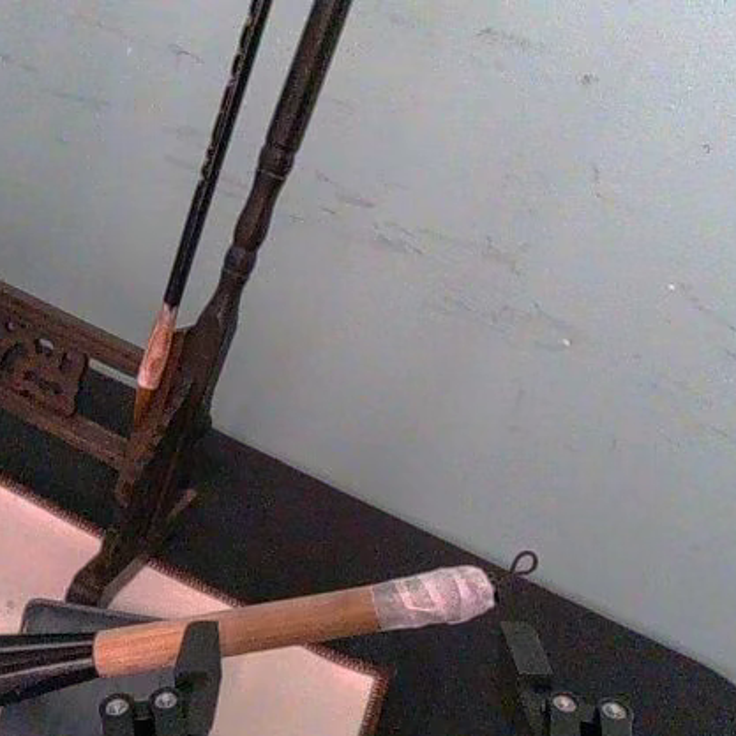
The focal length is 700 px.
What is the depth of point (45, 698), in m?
0.209
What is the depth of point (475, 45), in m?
0.370
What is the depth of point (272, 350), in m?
0.462
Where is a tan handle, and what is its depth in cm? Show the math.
Position in the image: (450, 595)
Edge pixels: (95, 651), (490, 589)
Size in the image = √((490 − 95)² + (651 − 589)²) = 400 px
True size ≈ 11.3 cm
Distance = focal length × true size / size in the image = 700 × 11.3 / 400 = 19.8 cm
